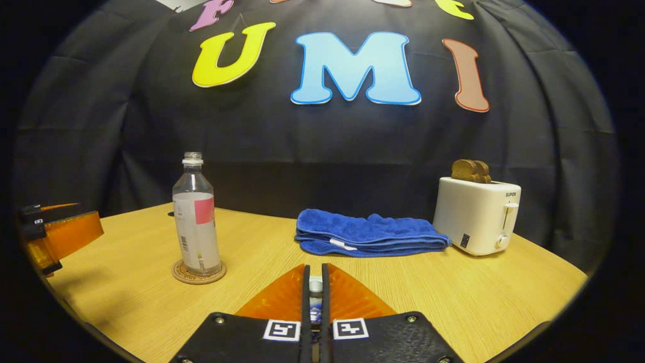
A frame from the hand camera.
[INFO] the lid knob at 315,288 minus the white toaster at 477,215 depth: -19.9 cm.
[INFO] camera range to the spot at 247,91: 56.9 cm.
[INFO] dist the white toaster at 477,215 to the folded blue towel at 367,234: 24.1 cm.
